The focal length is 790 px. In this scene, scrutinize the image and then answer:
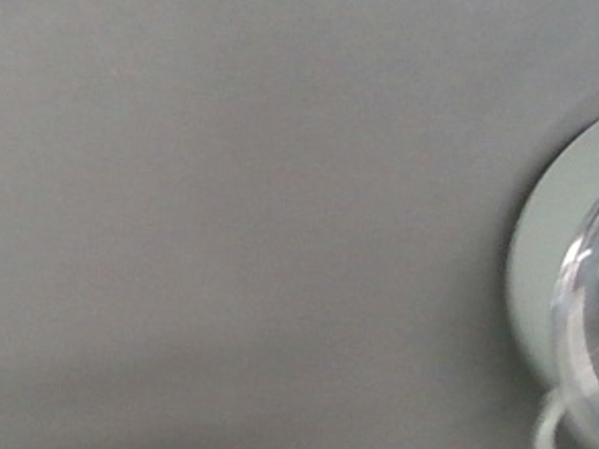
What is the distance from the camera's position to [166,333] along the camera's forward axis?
61.0 centimetres

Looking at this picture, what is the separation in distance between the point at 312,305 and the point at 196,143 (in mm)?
149

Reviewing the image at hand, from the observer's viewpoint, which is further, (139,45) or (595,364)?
(139,45)

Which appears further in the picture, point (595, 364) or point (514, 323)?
point (514, 323)

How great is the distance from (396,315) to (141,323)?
0.197m

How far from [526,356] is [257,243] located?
219 mm

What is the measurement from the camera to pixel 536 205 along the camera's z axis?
21.37 inches

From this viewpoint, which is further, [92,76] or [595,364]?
[92,76]

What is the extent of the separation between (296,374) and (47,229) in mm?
224

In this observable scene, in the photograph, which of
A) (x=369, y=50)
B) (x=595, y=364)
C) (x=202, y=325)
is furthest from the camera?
(x=202, y=325)

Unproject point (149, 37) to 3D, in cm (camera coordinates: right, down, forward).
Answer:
(-10.8, -13.2, 56.9)

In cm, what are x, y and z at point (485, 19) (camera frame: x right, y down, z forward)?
(12.4, -13.7, 56.2)

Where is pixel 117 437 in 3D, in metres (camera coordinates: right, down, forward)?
(-0.150, 0.176, 0.627)

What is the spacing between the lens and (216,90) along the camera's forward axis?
57.5cm

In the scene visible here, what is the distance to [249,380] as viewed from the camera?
0.615 meters

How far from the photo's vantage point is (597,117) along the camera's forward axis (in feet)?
1.876

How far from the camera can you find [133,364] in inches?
24.22

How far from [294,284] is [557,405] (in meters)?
0.206

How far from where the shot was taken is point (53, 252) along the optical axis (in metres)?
0.600

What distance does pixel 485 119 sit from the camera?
0.574 m

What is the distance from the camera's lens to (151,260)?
599 millimetres

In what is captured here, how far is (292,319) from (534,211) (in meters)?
0.191

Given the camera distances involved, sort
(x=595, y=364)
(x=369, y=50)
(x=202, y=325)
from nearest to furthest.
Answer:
(x=595, y=364) → (x=369, y=50) → (x=202, y=325)
